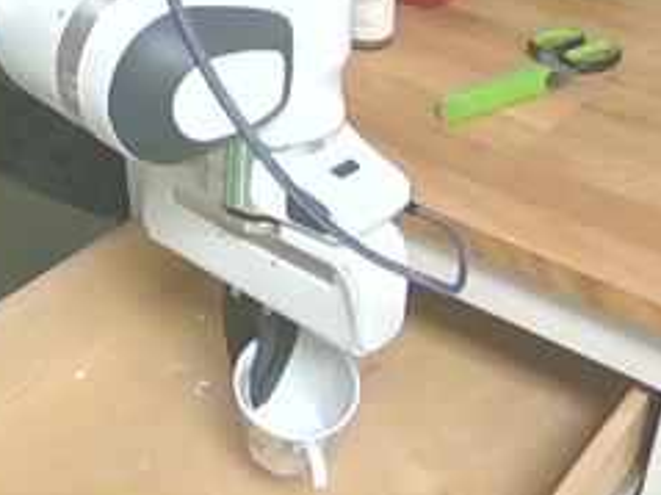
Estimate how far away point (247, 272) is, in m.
0.68
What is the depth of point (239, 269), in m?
0.68
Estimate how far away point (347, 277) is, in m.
0.61
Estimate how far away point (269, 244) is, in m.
0.66
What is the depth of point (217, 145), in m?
0.55
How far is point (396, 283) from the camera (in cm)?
62.5
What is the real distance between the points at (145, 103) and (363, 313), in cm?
18.9
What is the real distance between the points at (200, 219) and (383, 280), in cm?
14.0
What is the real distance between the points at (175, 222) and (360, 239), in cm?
15.6
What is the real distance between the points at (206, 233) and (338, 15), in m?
0.18
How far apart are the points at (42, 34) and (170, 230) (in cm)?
20.7
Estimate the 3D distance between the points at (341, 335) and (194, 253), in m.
0.12
